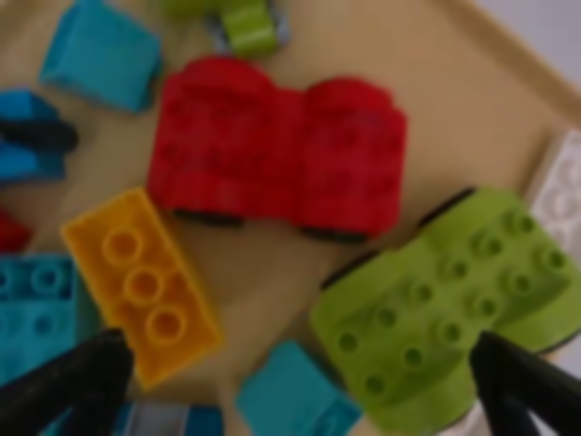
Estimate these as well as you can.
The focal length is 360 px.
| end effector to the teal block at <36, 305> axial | 2.8 cm |
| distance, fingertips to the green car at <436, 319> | 5.6 cm |
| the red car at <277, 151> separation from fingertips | 7.1 cm |
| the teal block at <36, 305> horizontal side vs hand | left |
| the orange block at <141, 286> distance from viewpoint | 12.7 cm |
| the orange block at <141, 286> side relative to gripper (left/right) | left |
